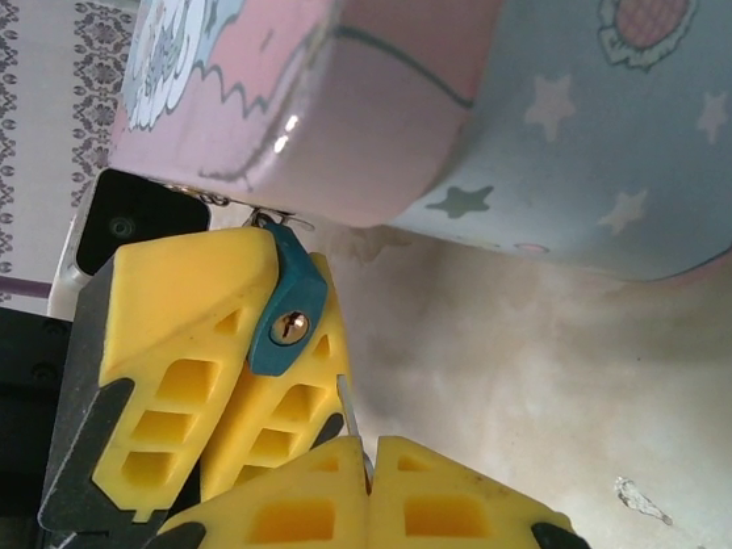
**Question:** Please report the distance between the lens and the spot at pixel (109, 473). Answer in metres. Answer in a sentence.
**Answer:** The camera is 0.104 metres from the spot at pixel (109, 473).

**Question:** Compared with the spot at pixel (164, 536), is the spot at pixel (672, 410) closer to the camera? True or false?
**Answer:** False

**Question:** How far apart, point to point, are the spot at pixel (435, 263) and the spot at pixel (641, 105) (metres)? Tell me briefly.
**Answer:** About 0.109 metres apart.

